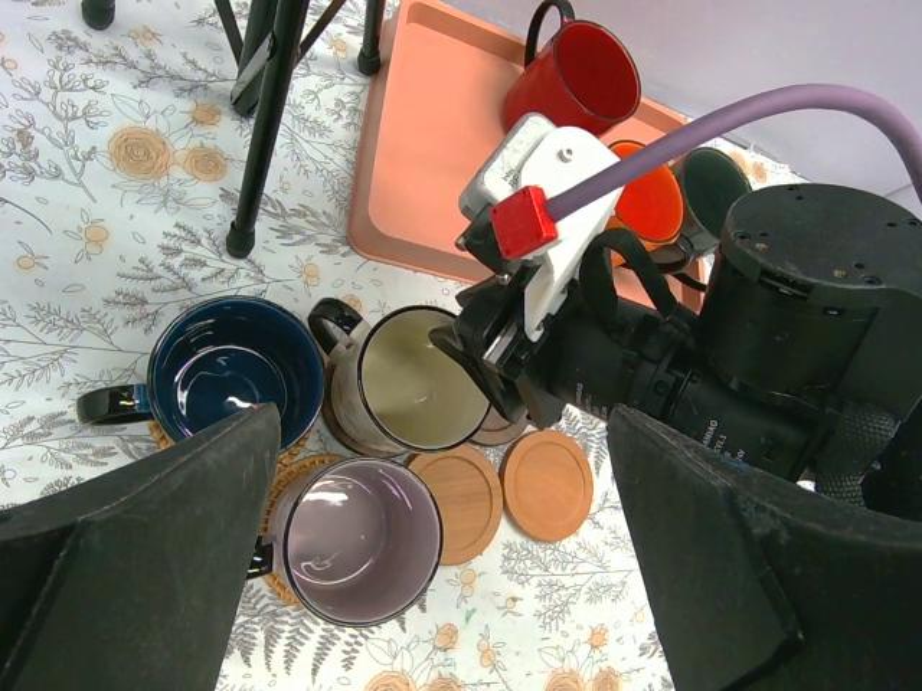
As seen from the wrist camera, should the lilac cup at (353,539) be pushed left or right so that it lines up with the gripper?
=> Right.
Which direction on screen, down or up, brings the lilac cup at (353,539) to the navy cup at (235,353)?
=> Up.
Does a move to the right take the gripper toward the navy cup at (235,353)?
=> No.
